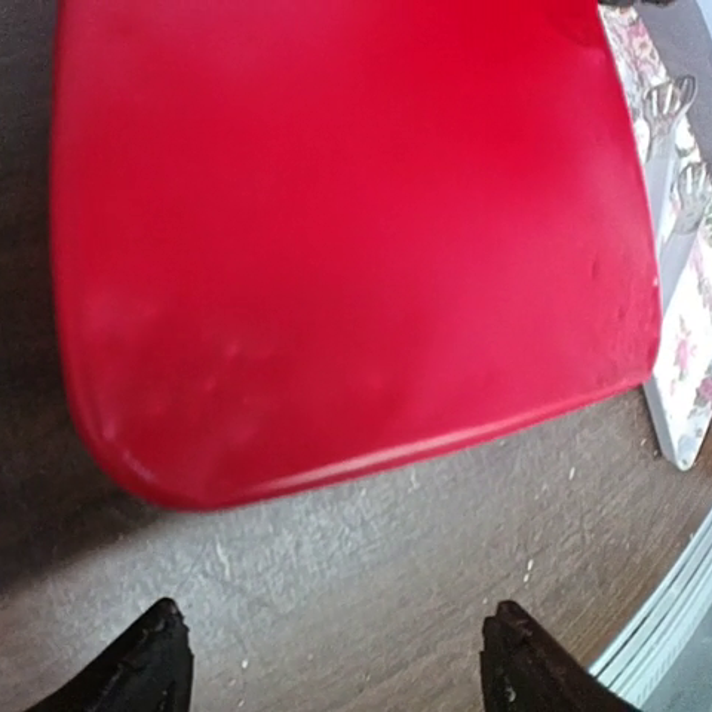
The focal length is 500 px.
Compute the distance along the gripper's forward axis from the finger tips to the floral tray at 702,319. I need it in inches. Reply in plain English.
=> Ignoring sideways offset, the floral tray at 702,319 is ahead of the fingertips along the gripper's axis by 9.7in.
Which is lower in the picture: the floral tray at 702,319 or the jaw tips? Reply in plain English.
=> The jaw tips are lower in the picture.
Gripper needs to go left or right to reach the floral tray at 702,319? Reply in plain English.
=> With the gripper as reference, the floral tray at 702,319 sits to the right.
